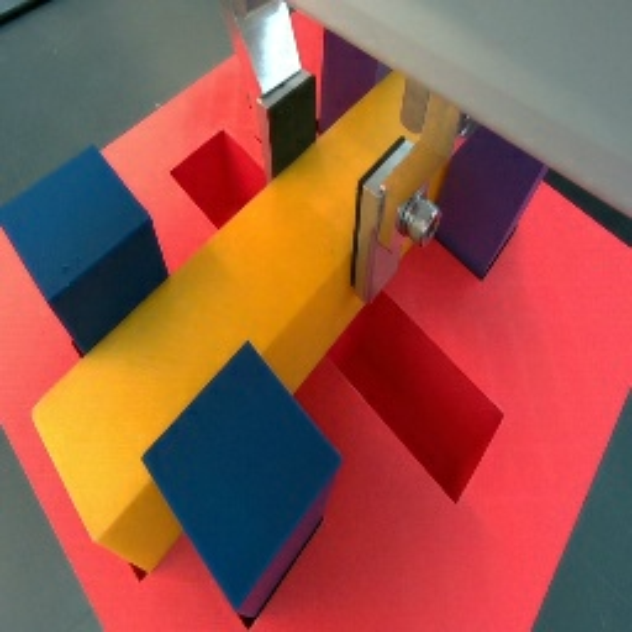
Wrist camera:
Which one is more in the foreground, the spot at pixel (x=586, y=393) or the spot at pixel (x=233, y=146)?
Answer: The spot at pixel (x=586, y=393)
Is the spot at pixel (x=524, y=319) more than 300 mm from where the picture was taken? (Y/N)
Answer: N
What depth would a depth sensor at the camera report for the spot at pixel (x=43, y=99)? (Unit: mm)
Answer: Approx. 280 mm
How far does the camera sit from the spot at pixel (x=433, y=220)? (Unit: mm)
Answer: Approx. 109 mm
